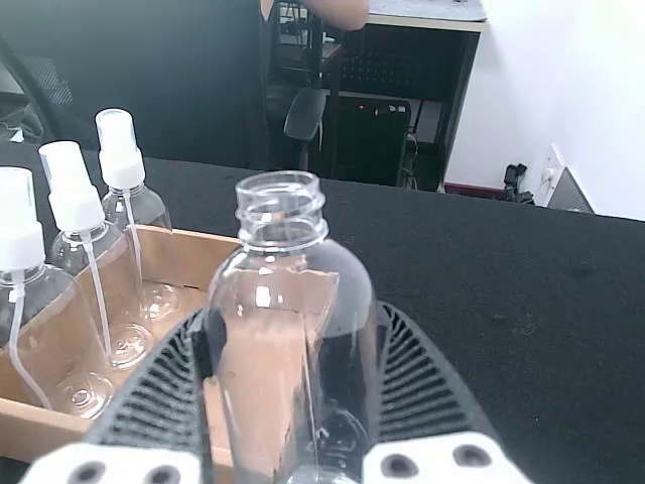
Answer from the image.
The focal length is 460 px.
Could you estimate how far the cardboard box near (30, 425) is from the camera? Approximately 21.0 centimeters
Work out which of the point at (430, 368) and the point at (399, 97) is closer to the camera. The point at (430, 368)
How much is the distance from the cardboard box near (30, 425) to the point at (289, 75)? Approximately 114.7 centimeters
how far is it the point at (418, 408) to the point at (460, 89) Approximately 167.2 centimeters
How far does the camera sit from the point at (460, 89)? Approximately 159.6 centimeters
